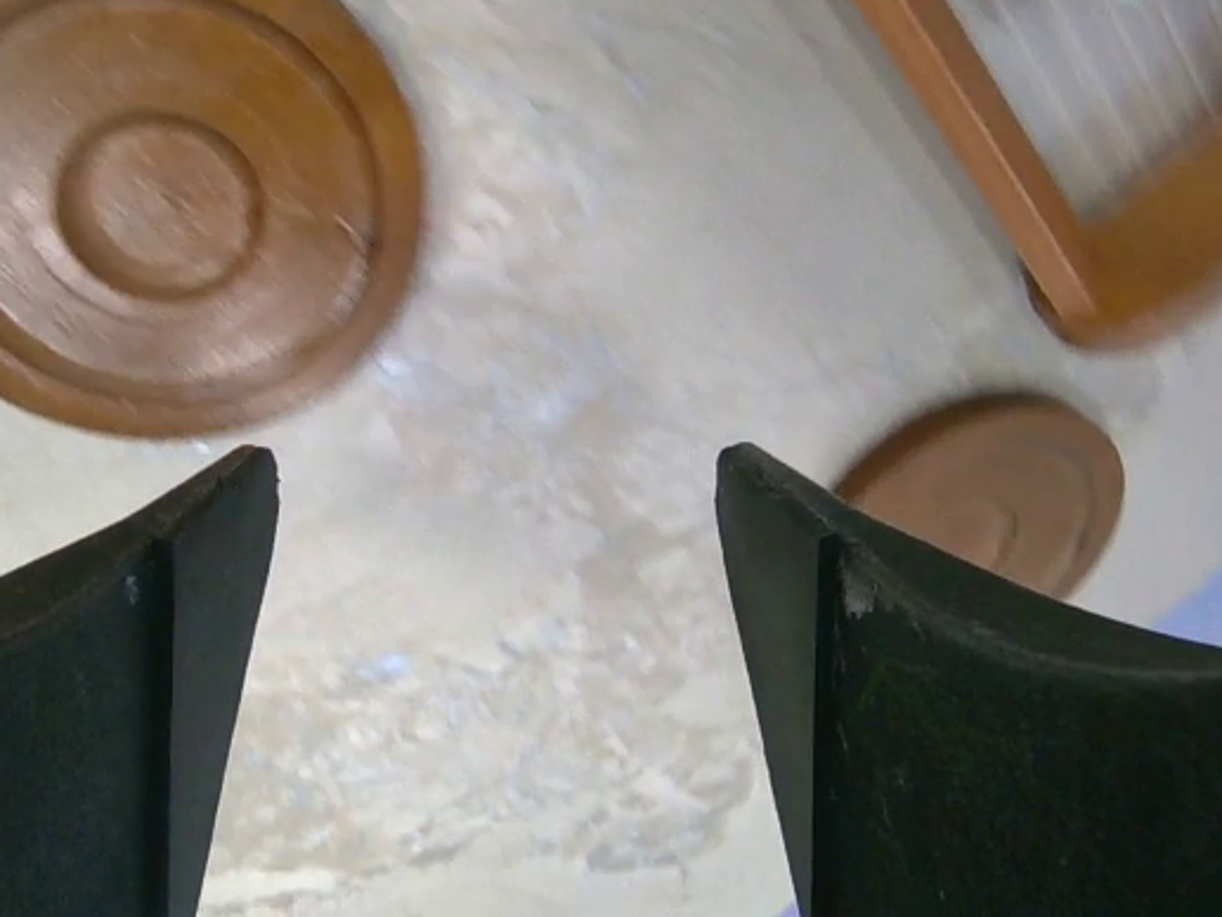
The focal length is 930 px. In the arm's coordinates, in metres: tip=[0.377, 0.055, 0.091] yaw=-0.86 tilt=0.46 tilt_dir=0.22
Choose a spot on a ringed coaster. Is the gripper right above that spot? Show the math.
Ringed coaster: at (138, 183)
Spot straight below the gripper: (421, 273)
Gap right in the picture ~ -0.058 m
Gap up in the picture ~ 0.028 m
Picture right, in the arm's axes = (cos(yaw), sin(yaw)) = (cos(-0.86), sin(-0.86)) = (0.652, -0.758)
Picture up, in the arm's axes = (-sin(yaw), cos(yaw)) = (0.758, 0.652)
Move = gap right * picture right + gap up * picture up = -0.058 * (0.652, -0.758) + 0.028 * (0.758, 0.652) = (-0.017, 0.062) m
New position = tip + move = (0.377, 0.055) + (-0.017, 0.062) = (0.360, 0.117) m
Length of the move = sqrt((-0.017)**2 + 0.062**2) = 0.064 m
Lined up (within 0.02 m)? 0.064 >= 0.02, so no
